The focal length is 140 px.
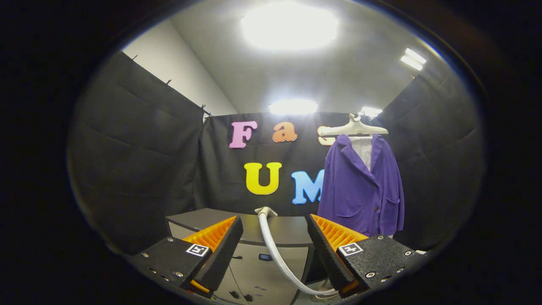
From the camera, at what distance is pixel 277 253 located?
267 millimetres

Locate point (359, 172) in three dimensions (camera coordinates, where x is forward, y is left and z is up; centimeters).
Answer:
(50.3, -35.5, -7.0)

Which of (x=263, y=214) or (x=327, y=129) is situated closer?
(x=263, y=214)

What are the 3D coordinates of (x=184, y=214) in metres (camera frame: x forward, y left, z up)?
(0.454, 0.383, -0.279)

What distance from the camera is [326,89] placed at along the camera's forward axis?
2.29 meters

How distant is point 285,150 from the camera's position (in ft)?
3.98

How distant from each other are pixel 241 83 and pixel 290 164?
1975 mm

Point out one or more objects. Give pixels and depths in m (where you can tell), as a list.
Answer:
- white hose [275,253]: 0.264 m
- dark tabletop [219,217]: 0.505 m
- pale hanger [353,128]
- black cloth wall [139,161]
- purple jacket [360,186]: 0.487 m

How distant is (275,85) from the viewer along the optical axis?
226.1 centimetres

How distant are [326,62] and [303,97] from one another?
1.14m

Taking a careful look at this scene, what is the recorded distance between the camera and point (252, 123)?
129.3 cm

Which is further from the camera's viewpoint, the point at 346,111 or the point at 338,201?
the point at 346,111

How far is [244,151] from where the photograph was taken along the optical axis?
1.19 metres

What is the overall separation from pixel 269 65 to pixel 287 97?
41.39 inches

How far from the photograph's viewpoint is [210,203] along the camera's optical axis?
38.60 inches

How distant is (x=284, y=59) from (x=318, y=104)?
5.195ft

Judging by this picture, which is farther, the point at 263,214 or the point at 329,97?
the point at 329,97

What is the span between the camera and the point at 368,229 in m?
0.40
